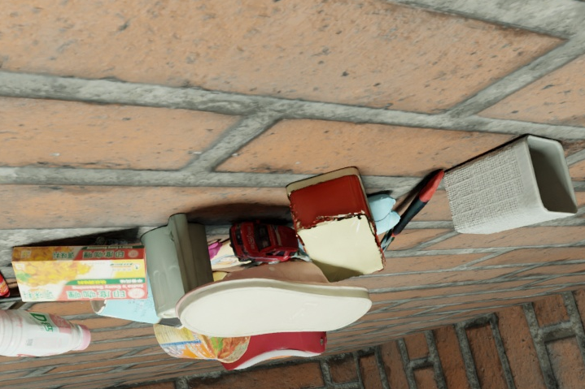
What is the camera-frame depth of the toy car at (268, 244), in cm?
97.7
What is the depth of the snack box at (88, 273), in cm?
90.0
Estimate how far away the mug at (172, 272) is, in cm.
91.8
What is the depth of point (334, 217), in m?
0.845
